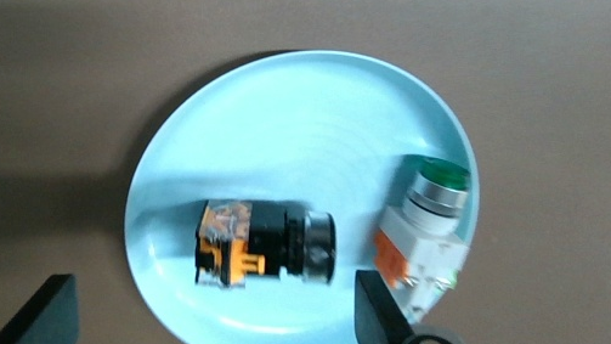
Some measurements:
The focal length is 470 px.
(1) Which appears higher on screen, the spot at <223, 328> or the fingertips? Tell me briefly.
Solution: In the photo, the fingertips appear higher than the spot at <223, 328>.
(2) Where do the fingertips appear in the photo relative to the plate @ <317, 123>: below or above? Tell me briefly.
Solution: In the photo, the fingertips are below the plate @ <317, 123>.
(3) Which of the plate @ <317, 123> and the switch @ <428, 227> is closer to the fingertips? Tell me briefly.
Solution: The plate.
